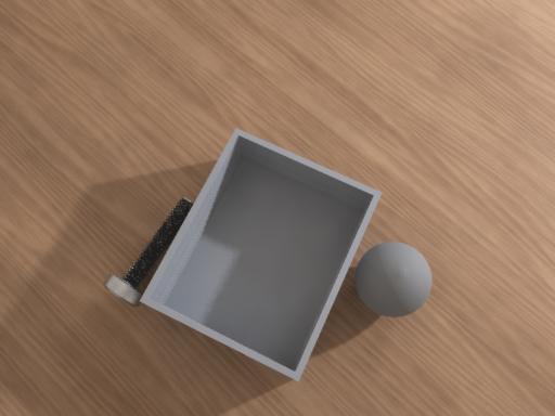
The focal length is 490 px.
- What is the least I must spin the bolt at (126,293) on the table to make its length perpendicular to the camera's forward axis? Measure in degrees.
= 57
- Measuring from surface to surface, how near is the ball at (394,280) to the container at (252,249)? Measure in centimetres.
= 0.5
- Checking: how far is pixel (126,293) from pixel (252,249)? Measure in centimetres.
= 7.2
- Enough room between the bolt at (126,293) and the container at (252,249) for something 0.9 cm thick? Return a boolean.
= False
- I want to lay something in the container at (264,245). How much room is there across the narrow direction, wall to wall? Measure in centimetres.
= 7.9
